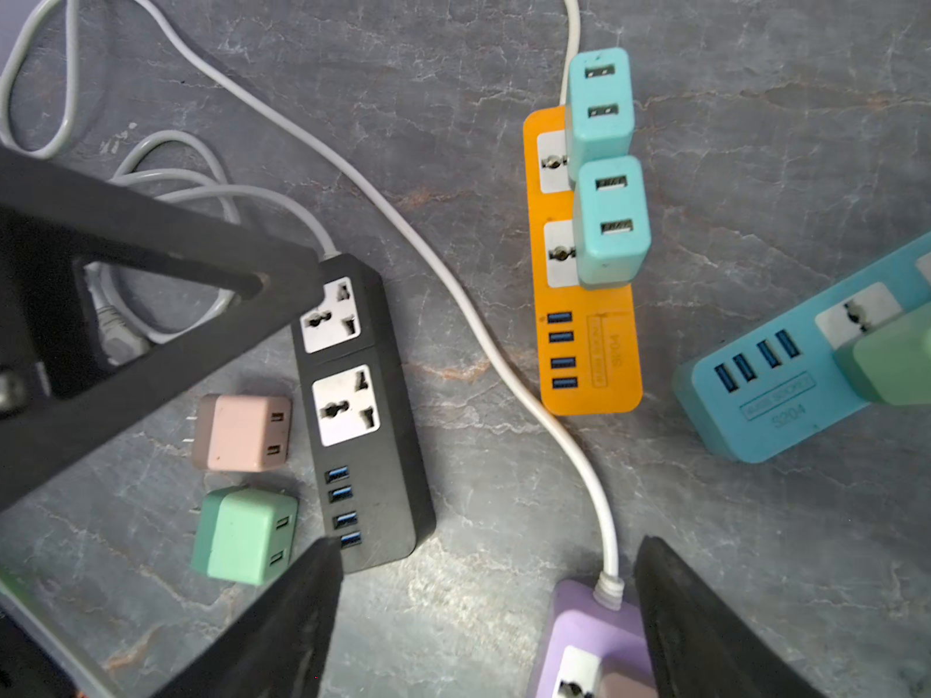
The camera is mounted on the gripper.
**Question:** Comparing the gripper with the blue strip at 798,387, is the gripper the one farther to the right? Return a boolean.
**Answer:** false

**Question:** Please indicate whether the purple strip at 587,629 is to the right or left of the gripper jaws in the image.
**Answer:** right

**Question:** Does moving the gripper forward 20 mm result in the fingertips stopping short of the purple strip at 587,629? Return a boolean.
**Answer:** true

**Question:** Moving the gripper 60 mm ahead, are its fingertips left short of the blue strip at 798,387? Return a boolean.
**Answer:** true

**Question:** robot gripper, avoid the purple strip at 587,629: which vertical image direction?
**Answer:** up

